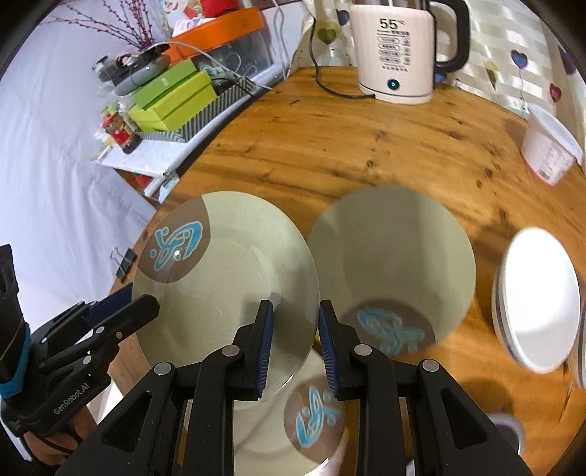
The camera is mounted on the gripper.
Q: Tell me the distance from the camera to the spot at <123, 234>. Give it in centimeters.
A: 91.6 centimetres
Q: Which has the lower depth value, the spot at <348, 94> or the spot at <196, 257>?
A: The spot at <196, 257>
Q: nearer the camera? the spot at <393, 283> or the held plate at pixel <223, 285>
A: The held plate at pixel <223, 285>
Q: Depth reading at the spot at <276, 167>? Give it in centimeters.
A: 27.5 centimetres
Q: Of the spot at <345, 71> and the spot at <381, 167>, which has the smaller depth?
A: The spot at <381, 167>
